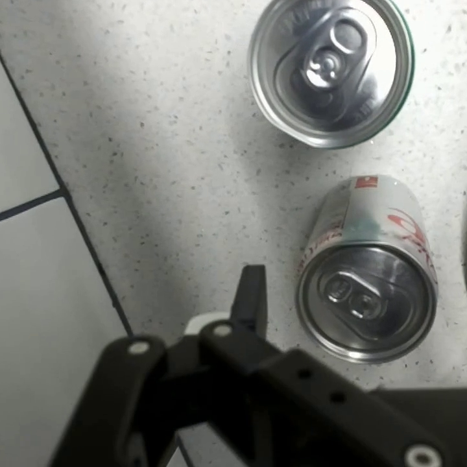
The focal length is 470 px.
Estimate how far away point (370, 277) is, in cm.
17.9
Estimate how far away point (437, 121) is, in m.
0.255
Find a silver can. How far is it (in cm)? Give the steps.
Pixel: (368, 286)
Edges: (298, 268), (434, 268)
Apparent size = 434 − 298 = 136 px
Physical size ≈ 5.1 cm
Depth = focal length × physical size ÷ apparent size = 470 × 5.1 ÷ 136 = 17.6 cm
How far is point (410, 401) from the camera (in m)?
0.090
